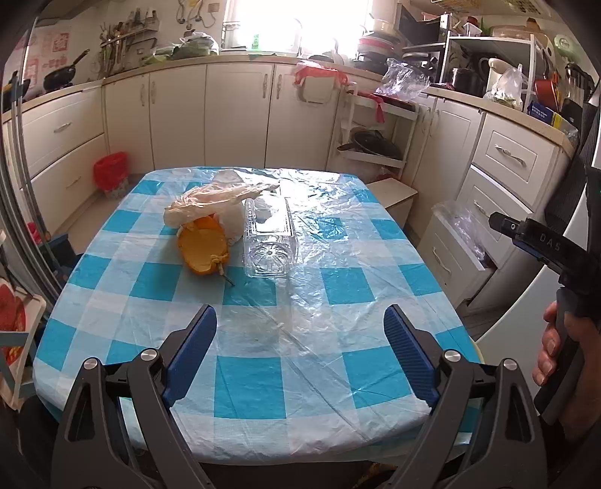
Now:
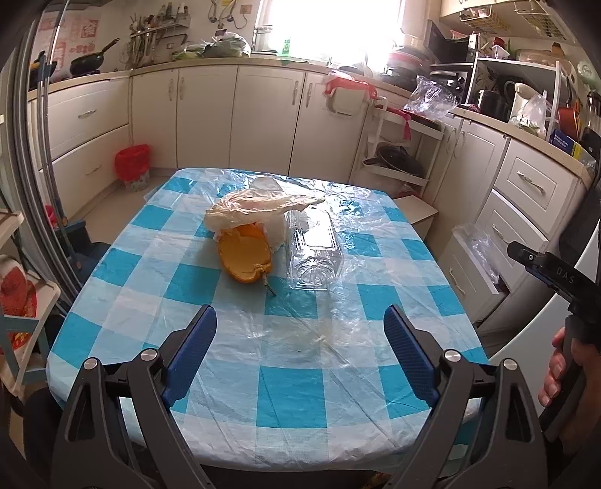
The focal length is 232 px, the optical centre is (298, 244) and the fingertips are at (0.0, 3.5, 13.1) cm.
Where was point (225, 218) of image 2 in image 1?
[181, 213]
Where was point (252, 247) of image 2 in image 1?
[211, 240]
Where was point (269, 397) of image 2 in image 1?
[226, 388]
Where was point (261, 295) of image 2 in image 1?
[219, 286]
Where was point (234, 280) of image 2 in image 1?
[193, 273]
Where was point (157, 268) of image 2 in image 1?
[124, 268]
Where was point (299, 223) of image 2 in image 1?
[256, 212]
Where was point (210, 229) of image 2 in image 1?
[172, 226]
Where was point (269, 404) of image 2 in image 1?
[226, 394]
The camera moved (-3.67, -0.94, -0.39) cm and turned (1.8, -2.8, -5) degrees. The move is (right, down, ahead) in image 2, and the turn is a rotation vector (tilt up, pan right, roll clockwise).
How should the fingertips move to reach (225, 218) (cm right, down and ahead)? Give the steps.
In image 1: (181, 213)
Lens distortion: too large to triangulate
Depth by eye: about 25.6 cm
Right of the camera: about -8.4 cm
Down from the camera: about -3.0 cm
From the fingertips = (right, down, depth) - fingertips = (-8.4, -3.0, 25.6) - (0.0, 3.5, 13.1) = (-8.4, -6.5, 12.5) cm
If I closed now, would that point be between the fingertips? no
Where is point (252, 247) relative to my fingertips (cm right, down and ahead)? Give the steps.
In image 1: (211, 240)
Lens distortion: too large to triangulate
Depth by eye: about 26.2 cm
Right of the camera = (x - centre x) * depth / focal length = (252 - 298) * 26.2 / 232 = -5.2 cm
Down from the camera = (y - centre y) * depth / focal length = (247 - 244) * 26.2 / 232 = 0.3 cm
From the fingertips = (right, down, depth) - fingertips = (-5.2, 0.3, 26.2) - (0.0, 3.5, 13.1) = (-5.2, -3.2, 13.1) cm
If I closed now, would that point be between the fingertips? no
